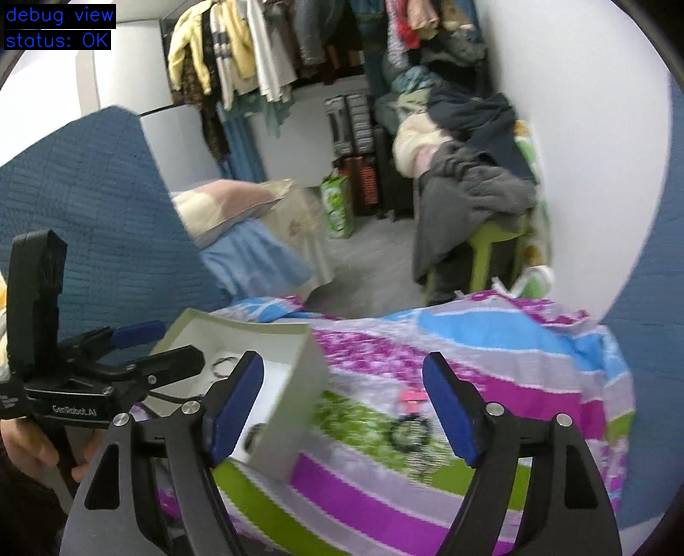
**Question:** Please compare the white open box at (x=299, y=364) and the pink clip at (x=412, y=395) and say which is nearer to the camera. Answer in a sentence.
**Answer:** The white open box sits closer.

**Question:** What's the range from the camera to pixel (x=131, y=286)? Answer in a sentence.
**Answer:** The depth is 33.2 centimetres.

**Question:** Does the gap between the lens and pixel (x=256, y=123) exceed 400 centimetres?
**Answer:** No.

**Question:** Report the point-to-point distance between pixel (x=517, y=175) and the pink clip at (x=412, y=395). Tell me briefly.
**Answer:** Approximately 75.4 centimetres.

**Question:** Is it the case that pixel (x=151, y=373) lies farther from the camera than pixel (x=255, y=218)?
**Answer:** No.

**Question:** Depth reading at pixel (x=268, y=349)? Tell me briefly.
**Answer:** Roughly 37.5 centimetres from the viewpoint.

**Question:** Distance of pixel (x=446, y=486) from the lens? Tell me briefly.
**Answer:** Close to 21.4 centimetres.

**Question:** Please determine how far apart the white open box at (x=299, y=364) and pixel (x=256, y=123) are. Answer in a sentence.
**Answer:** They're about 252.3 centimetres apart.

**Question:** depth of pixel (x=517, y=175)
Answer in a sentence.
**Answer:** That's 64.1 centimetres.

